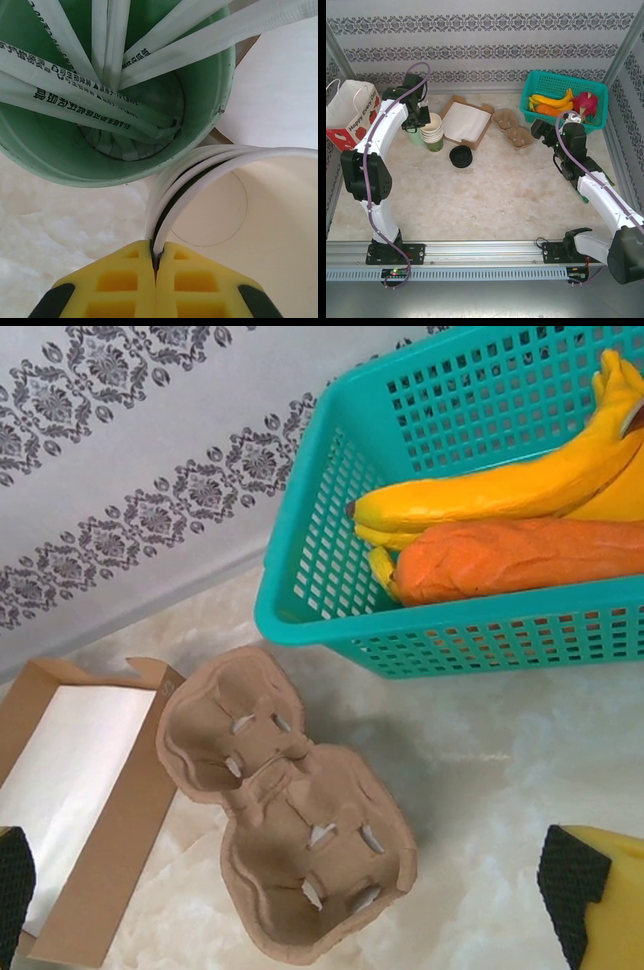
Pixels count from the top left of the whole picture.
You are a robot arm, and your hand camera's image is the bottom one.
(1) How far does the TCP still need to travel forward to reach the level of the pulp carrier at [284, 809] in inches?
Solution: 7.0
